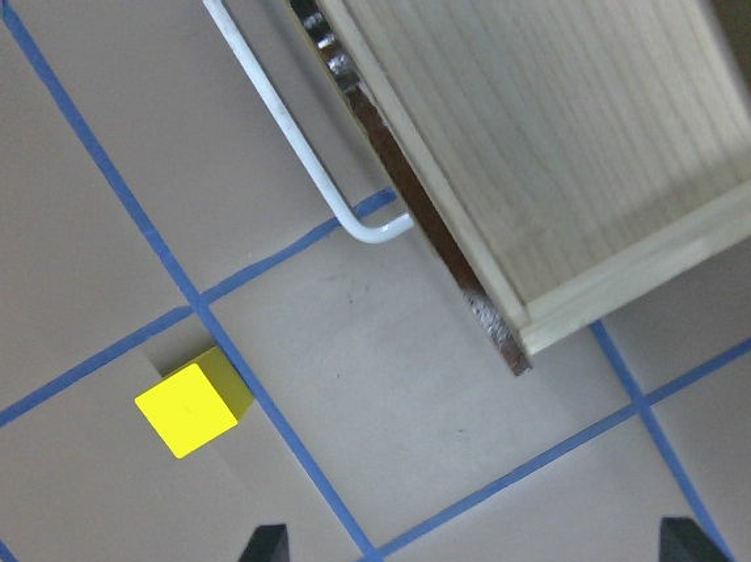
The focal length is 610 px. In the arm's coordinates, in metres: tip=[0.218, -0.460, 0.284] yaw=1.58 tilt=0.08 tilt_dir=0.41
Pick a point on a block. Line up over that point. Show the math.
Block: pixel (199, 400)
Spot straight below the gripper: (427, 325)
Offset right in the picture ≈ -0.148 m
Offset up in the picture ≈ -0.036 m
Picture right, in the arm's axes = (cos(yaw), sin(yaw)) = (cos(1.58), sin(1.58)) = (-0.009, 1.000)
Picture up, in the arm's axes = (-sin(yaw), cos(yaw)) = (-1.000, -0.009)
Move = offset right × picture right + offset up × picture up = -0.148 × (-0.009, 1.000) + (-0.036) × (-1.000, -0.009) = (0.037, -0.148) m
New position = tip + move = (0.218, -0.460) + (0.037, -0.148) = (0.255, -0.608) m
Distance to move = √(0.037² + (-0.148)²) = 0.153 m
Lined up to begin with (within 0.02 m)? 0.153 ≥ 0.02, so no
